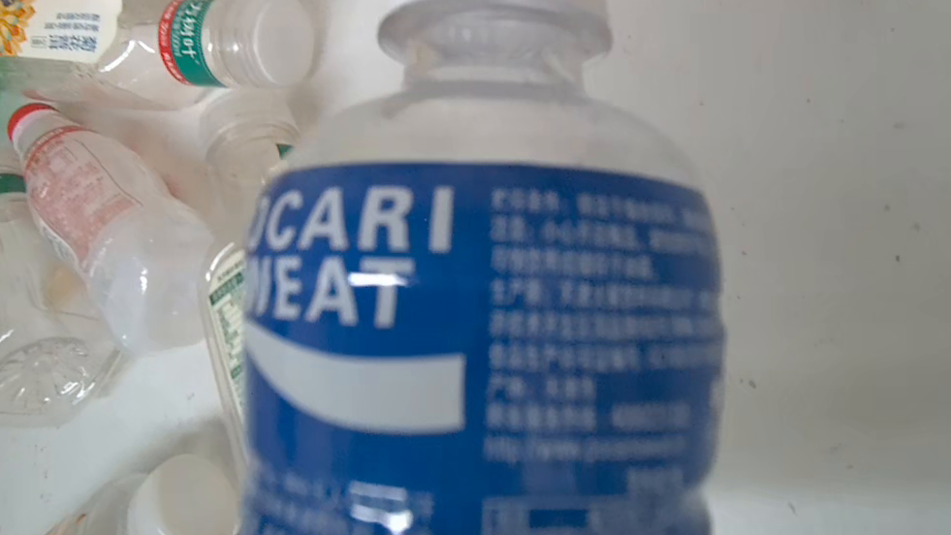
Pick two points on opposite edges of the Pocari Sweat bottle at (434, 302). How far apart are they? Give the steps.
Real size ≈ 5.0 cm
Edge pixels: (247, 295), (717, 314)
Size in pixels = √((717 - 247)² + (314 - 295)²) = 470 px
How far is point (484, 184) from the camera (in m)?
0.062
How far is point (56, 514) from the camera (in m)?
0.332
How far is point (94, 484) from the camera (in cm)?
32.4
